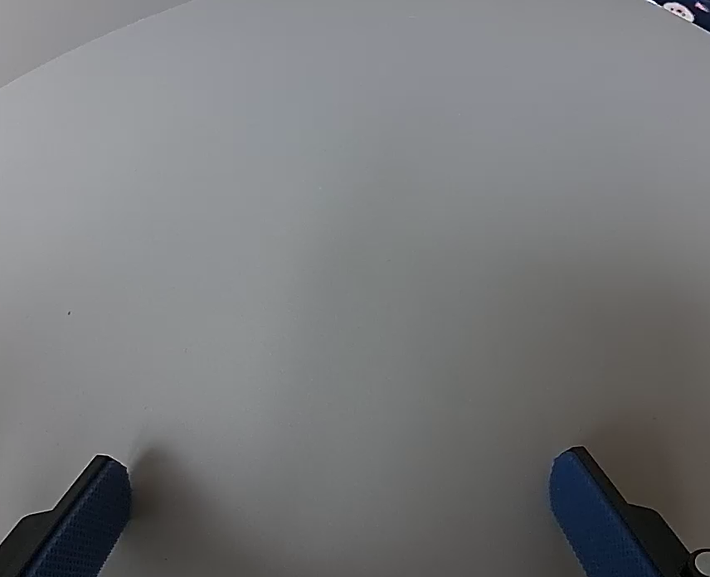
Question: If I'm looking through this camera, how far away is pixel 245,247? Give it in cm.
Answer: About 14.9 cm from the camera.

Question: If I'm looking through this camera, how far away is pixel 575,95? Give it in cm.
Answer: About 21.9 cm from the camera.

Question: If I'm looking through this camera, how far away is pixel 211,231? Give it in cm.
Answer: About 15.2 cm from the camera.

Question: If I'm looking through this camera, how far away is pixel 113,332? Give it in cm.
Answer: About 12.8 cm from the camera.

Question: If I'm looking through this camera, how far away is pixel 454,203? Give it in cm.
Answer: About 16.2 cm from the camera.

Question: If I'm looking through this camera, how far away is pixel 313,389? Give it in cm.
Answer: About 11.9 cm from the camera.

